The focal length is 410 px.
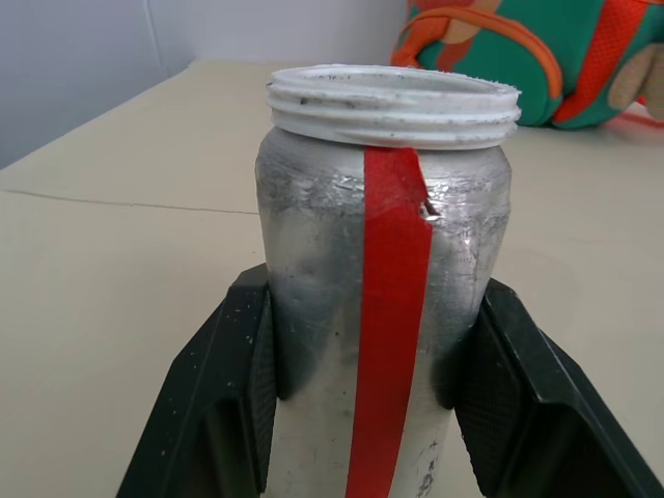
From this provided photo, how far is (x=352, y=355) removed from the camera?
0.066 meters

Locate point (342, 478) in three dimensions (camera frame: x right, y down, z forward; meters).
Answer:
(0.002, 0.046, 0.081)

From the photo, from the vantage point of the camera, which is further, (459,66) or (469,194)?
(459,66)

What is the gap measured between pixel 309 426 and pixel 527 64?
1.237 ft

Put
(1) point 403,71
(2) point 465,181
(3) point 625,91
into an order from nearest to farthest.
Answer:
1. (2) point 465,181
2. (1) point 403,71
3. (3) point 625,91

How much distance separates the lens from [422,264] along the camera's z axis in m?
0.060

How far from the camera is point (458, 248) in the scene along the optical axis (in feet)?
0.202

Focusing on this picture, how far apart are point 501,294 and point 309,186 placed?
0.041 meters

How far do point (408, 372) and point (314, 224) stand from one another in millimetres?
29

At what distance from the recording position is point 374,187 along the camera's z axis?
5.8 cm

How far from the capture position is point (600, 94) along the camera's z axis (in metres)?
0.324

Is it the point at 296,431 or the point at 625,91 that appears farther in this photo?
the point at 625,91

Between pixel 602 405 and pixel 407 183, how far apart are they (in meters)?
0.043

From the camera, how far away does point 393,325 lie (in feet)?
0.207

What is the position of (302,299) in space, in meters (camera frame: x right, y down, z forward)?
(-0.005, 0.008, 0.067)

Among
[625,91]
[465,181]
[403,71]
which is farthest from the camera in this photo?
[625,91]

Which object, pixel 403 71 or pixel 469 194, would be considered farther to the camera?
pixel 403 71

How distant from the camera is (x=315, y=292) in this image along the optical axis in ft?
0.212

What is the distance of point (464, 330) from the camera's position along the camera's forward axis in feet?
0.227

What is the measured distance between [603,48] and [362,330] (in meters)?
0.362

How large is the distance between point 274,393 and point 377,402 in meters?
0.020

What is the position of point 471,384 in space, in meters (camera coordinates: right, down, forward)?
(0.025, 0.024, 0.073)

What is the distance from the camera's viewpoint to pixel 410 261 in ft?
0.197
